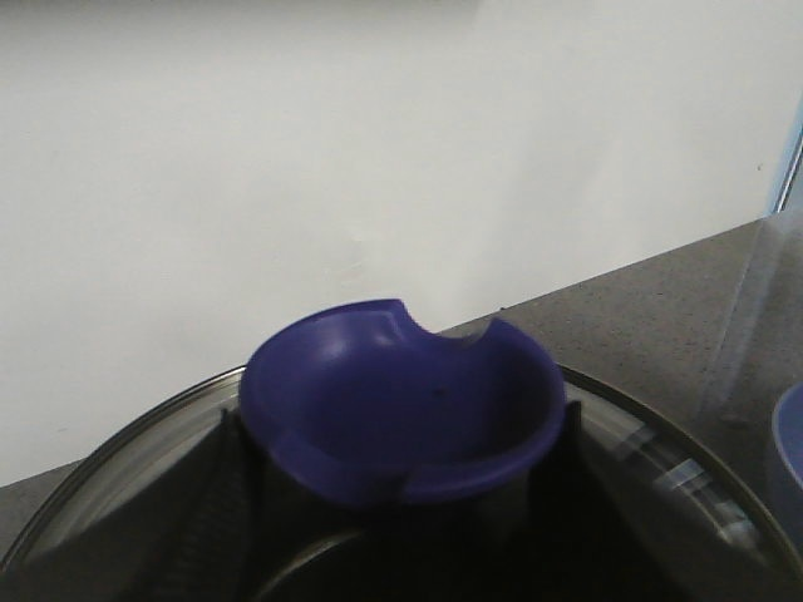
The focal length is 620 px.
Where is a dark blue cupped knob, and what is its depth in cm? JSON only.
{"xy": [402, 406], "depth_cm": 11.7}
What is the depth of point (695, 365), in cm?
47.5
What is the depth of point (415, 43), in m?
0.38
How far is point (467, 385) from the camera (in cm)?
11.7
